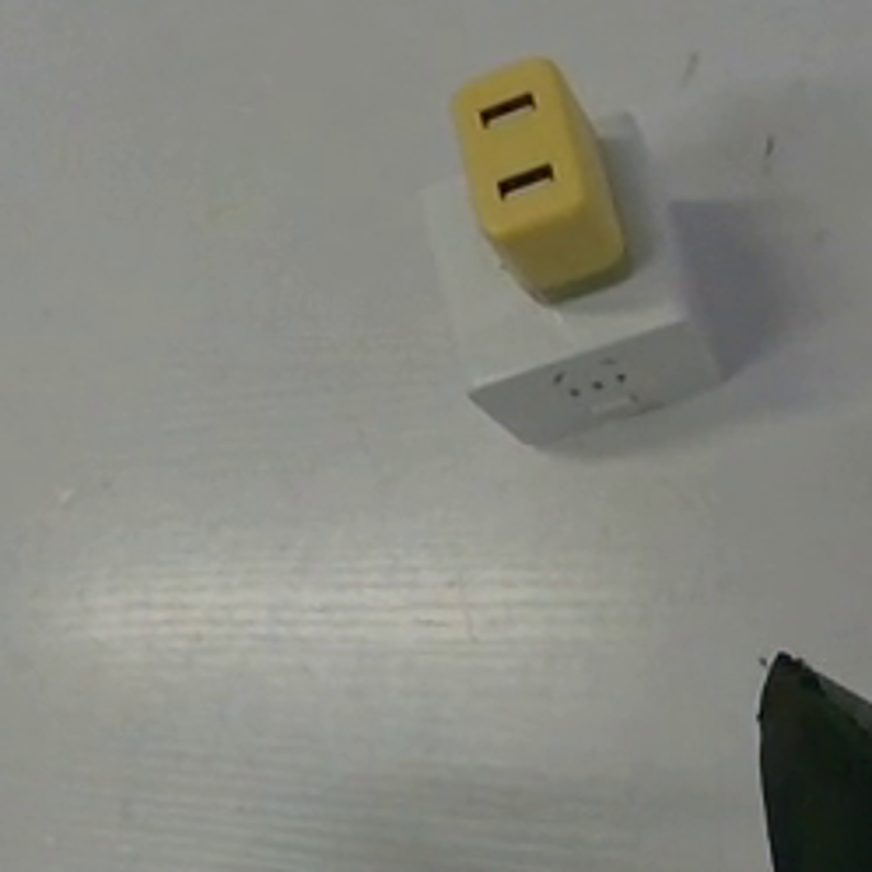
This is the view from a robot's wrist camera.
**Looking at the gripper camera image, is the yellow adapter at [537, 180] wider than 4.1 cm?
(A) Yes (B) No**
(B) No

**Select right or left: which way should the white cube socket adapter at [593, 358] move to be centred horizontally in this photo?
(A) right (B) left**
(B) left

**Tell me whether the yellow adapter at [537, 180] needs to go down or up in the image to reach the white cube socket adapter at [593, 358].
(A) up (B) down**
(B) down

